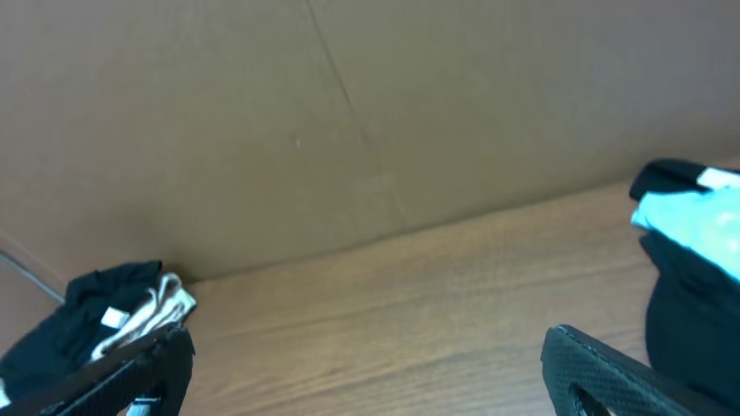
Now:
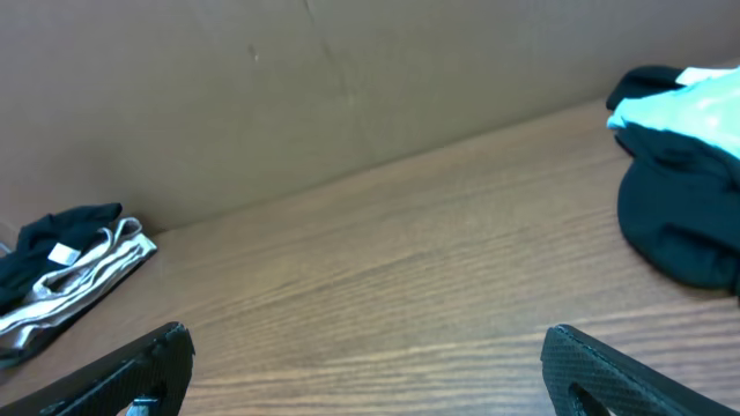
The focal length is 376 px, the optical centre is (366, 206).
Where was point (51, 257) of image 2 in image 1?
[103, 321]
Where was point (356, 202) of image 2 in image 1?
[391, 277]
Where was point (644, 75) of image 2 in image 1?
[666, 168]
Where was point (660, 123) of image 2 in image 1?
[684, 236]
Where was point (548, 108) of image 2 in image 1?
[573, 187]
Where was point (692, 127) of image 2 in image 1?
[714, 251]
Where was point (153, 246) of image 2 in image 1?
[193, 302]
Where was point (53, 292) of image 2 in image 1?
hidden
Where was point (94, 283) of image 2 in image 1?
hidden
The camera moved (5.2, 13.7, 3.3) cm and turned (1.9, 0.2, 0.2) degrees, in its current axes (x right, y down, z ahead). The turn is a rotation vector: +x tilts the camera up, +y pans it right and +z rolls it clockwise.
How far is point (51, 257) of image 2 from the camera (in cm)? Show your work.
Match in image 1: (103, 321)
Lens distortion: small
Corrected for the turn = (103, 321) rotated by (-1.9, -0.2, -0.2) degrees = (99, 336)
Shift in y = 336 - 257 = 79 px
Pixels from centre = 336 - 206 = 130 px
Depth = (focal length * move down - pixels from centre * move ahead) / shift = (376 * 13.7 - 130 * 3.3) / 79 = (5151.2 - 429) / 79 = 4722.2 / 79 = 59.8 cm
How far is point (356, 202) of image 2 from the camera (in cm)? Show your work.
Match in image 1: (391, 277)
Lens distortion: small
Corrected for the turn = (391, 277) rotated by (-1.9, -0.2, -0.2) degrees = (390, 290)
Shift in y = 290 - 202 = 88 px
Pixels from centre = 290 - 206 = 84 px
Depth = (focal length * move down - pixels from centre * move ahead) / shift = (376 * 13.7 - 84 * 3.3) / 88 = (5151.2 - 277.2) / 88 = 4874 / 88 = 55.4 cm
